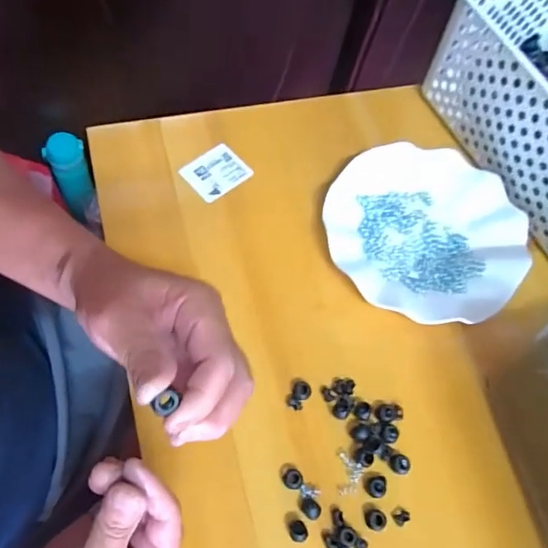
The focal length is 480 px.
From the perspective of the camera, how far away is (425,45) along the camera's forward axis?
838mm

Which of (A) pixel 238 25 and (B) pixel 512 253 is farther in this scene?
(A) pixel 238 25

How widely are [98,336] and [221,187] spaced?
0.28 metres

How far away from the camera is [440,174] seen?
51.8cm

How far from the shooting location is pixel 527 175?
0.49 metres

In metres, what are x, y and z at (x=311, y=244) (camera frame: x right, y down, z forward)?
(0.032, -0.024, 0.470)

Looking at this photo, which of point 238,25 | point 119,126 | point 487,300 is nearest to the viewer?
point 487,300

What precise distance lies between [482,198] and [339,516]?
34.6 centimetres

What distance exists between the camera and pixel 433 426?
44.6 centimetres

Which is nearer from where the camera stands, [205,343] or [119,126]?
[205,343]

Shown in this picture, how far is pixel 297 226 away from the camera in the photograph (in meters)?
0.48

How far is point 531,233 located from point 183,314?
1.285 feet

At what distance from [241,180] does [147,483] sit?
1.060ft

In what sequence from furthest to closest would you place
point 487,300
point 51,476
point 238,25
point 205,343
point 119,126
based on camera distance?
point 238,25 > point 119,126 > point 487,300 > point 51,476 > point 205,343

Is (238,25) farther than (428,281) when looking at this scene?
Yes

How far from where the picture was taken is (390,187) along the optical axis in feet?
1.66

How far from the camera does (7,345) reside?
357mm

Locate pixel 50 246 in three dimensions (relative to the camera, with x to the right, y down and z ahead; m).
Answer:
(-0.146, -0.016, 0.302)

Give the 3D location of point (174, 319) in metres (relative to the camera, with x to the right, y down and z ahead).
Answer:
(-0.054, 0.026, 0.251)

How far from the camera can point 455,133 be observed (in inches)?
22.13

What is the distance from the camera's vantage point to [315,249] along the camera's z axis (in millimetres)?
468

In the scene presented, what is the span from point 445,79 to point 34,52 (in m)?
0.66

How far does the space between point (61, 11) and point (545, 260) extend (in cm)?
76.6
